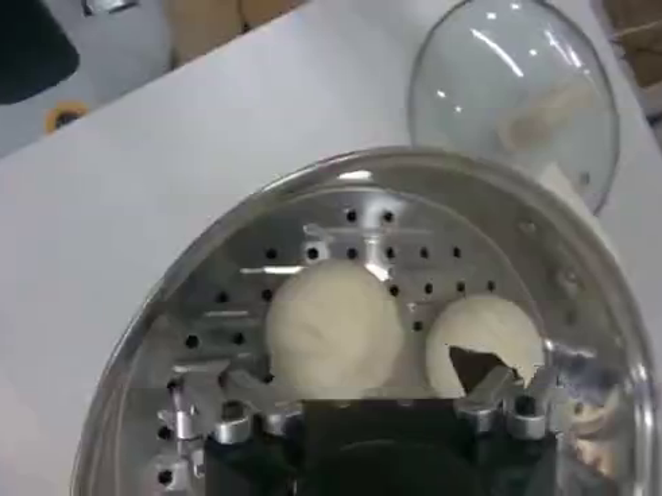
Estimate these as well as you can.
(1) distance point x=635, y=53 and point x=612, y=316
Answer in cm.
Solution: 139.6 cm
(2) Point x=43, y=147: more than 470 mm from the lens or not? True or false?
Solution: False
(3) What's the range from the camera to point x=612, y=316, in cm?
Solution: 25.8 cm
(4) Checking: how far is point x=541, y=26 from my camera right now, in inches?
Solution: 20.8 in
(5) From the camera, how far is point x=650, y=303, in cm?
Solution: 54.8 cm
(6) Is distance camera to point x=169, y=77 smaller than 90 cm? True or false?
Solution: True
